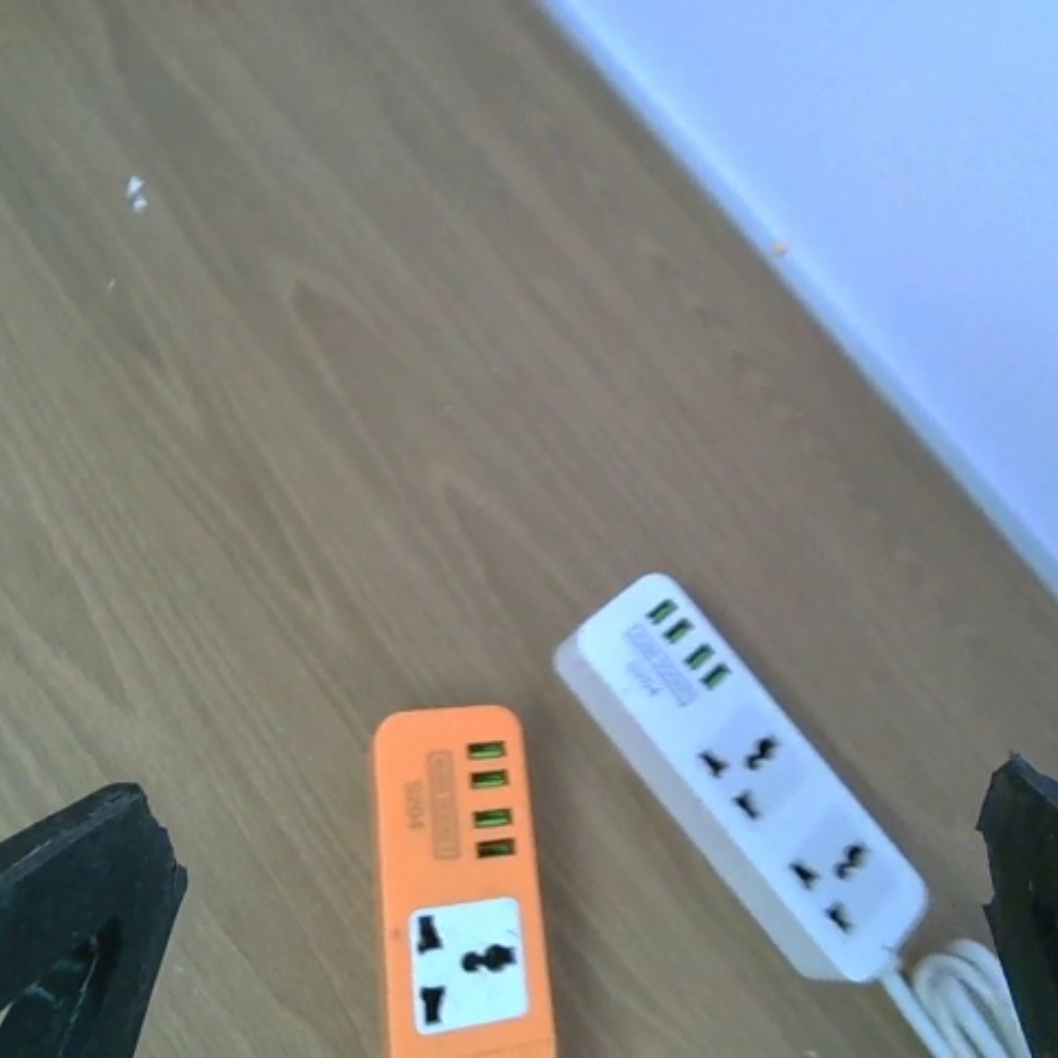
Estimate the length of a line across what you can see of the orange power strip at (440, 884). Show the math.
Real size ~ 4.9 cm
Opposite edges: (380, 888), (536, 880)
Apparent size = sqrt((536 - 380)**2 + (888 - 880)**2) = 156 px
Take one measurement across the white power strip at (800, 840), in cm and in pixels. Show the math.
Real size ~ 5.6 cm
Opposite edges: (738, 893), (854, 796)
Apparent size = sqrt((854 - 738)**2 + (893 - 796)**2) = 151 px
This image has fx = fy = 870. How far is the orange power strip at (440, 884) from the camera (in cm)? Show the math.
Depth = focal length * real size / apparent size = 870 * 4.9 / 156 = 27.3 cm
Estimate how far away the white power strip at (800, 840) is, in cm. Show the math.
Depth = focal length * real size / apparent size = 870 * 5.6 / 151 = 32.3 cm
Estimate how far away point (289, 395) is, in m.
0.35
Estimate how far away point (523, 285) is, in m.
0.41
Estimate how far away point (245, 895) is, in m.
0.28
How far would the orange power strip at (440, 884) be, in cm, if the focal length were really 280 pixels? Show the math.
Depth = focal length * real size / apparent size = 280 * 4.9 / 156 = 8.8 cm
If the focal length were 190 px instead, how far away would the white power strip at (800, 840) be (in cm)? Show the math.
Depth = focal length * real size / apparent size = 190 * 5.6 / 151 = 7.0 cm
